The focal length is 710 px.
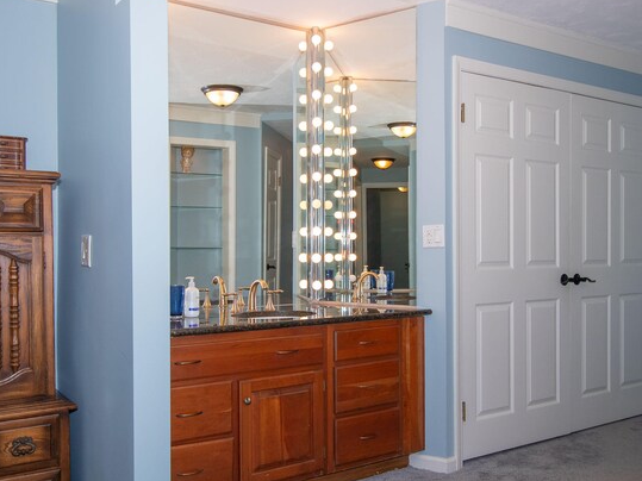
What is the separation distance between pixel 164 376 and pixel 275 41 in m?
1.92

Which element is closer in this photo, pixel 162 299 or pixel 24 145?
pixel 162 299

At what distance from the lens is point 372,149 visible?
12.1 ft

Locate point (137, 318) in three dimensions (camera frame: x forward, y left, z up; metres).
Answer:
(2.33, 0.61, -0.26)

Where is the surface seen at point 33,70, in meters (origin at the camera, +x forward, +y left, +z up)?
(3.04, 1.25, 0.74)

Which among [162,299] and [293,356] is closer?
[162,299]

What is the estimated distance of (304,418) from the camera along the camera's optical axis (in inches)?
116

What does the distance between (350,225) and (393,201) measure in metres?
0.28

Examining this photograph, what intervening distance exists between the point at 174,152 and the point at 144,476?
139cm

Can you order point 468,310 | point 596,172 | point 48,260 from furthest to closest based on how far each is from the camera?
point 596,172, point 468,310, point 48,260

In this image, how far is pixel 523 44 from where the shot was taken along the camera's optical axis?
369 centimetres

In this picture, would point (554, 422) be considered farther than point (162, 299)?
Yes

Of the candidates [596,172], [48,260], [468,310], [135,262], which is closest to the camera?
[135,262]

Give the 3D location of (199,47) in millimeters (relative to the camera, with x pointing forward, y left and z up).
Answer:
(3270, 563, 897)

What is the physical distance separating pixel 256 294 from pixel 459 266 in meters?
0.97

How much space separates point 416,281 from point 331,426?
2.82ft

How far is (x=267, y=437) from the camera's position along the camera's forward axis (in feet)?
9.26

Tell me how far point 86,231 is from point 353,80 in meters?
1.67

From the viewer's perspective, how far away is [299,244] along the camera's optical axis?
3.64 meters

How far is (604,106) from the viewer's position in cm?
414

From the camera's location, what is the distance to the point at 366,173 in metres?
3.71

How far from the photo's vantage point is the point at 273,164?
351cm

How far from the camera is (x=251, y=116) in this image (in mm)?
3419
